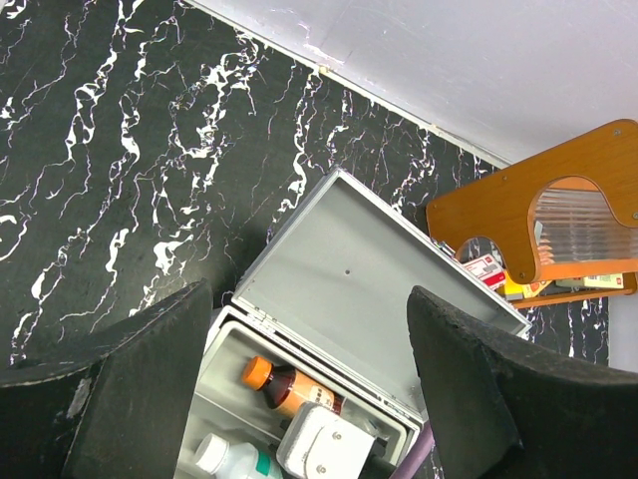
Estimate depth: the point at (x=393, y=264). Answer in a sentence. The depth is 393 mm.
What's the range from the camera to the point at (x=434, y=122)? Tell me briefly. Approximately 688 mm.
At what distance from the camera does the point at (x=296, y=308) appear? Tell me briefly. 406 mm.
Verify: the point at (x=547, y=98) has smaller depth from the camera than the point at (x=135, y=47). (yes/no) No
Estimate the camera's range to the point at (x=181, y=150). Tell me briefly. 496 mm from the camera.
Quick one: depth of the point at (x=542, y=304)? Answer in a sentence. The depth is 671 mm.
